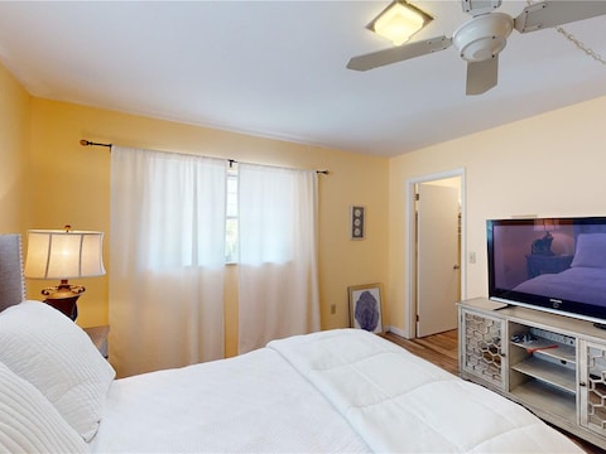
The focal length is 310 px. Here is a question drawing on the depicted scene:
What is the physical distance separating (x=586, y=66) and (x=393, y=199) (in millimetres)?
2528

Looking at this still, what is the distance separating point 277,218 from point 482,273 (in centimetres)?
217

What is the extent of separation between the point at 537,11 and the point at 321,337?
181cm

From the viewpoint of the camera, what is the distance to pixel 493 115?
8.11 feet

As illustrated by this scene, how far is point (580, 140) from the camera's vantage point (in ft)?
7.05

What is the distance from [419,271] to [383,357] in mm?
2446

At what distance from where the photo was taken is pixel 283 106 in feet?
8.33

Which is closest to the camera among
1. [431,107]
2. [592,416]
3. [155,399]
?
[155,399]

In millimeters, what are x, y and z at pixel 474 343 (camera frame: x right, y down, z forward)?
(1487, 1009, 2529)

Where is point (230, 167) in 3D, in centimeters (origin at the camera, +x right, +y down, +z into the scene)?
(-69, -60, 320)

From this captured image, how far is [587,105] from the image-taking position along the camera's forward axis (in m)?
2.10

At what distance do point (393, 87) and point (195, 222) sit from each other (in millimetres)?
2059

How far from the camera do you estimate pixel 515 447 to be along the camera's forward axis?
89cm

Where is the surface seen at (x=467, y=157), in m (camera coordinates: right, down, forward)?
(1.71, -0.73, 3.03)

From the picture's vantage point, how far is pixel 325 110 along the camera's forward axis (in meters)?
2.56

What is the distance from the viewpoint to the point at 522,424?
993mm

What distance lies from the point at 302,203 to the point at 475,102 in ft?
6.35

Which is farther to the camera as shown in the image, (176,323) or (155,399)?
(176,323)

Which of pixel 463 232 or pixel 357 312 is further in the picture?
pixel 357 312

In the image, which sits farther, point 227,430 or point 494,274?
point 494,274

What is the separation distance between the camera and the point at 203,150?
3.13 metres

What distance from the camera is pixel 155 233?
2.91 m

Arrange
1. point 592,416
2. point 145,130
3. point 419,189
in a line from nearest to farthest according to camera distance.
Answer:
point 592,416 → point 145,130 → point 419,189
